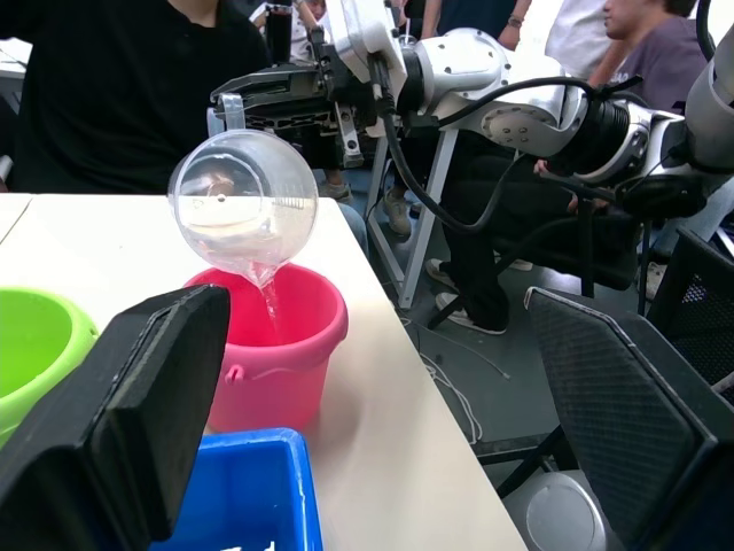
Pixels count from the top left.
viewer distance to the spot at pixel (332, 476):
30.0 cm
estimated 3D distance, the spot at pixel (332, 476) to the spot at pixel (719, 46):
35.7 cm
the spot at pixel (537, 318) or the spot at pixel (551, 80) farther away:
The spot at pixel (551, 80)
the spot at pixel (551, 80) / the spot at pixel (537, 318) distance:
25.4 cm
